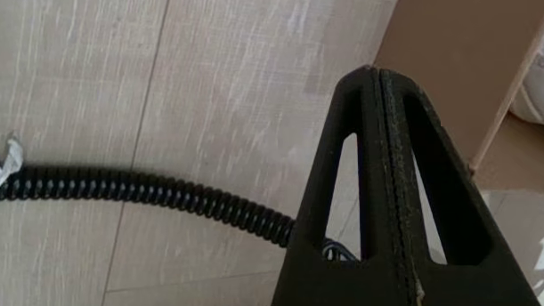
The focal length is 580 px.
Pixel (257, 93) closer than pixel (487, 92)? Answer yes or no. No.
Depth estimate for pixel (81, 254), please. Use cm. Approx. 41.3 centimeters.
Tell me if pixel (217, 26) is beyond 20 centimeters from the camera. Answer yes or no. Yes.
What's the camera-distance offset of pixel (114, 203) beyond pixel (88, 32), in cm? Approx. 7.4 centimeters.
